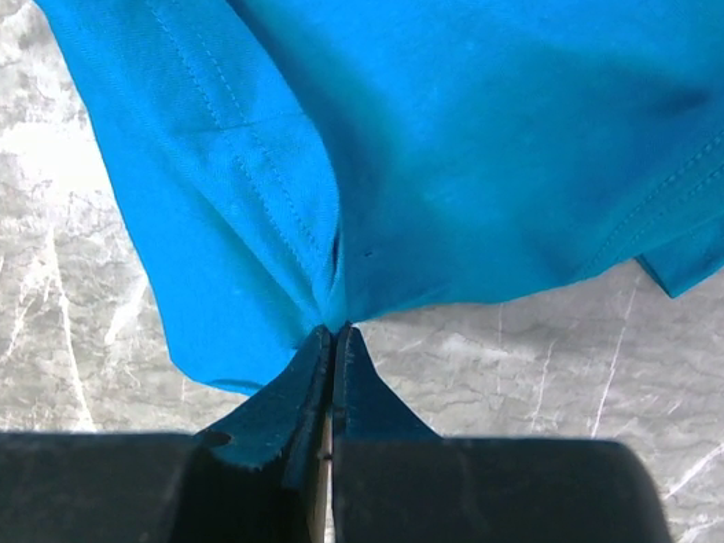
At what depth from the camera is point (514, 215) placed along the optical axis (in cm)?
17.3

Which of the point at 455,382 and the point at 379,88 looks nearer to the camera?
the point at 379,88

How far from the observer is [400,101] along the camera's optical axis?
16.4 centimetres

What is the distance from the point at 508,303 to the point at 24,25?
183 millimetres

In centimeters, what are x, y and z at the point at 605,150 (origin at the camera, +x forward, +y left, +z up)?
(16.6, -7.5, 3.7)

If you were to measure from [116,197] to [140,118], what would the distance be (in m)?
0.031

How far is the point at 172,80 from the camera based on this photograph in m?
0.165

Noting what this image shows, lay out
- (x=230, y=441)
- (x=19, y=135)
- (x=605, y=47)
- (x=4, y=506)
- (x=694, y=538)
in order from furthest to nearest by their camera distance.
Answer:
1. (x=694, y=538)
2. (x=19, y=135)
3. (x=605, y=47)
4. (x=230, y=441)
5. (x=4, y=506)

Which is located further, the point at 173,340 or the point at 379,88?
the point at 173,340

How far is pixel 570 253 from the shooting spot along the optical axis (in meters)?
0.175

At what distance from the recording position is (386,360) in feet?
0.657

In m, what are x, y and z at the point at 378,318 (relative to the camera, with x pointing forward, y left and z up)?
(0.194, -0.006, -0.017)

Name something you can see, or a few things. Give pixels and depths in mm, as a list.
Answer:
- cloth (454, 138): 166 mm

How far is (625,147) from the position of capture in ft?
0.540

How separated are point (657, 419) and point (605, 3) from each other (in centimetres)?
14.4

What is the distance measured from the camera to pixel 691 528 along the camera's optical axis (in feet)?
0.706

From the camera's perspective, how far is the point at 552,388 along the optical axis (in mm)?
198

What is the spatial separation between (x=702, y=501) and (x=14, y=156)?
0.287m
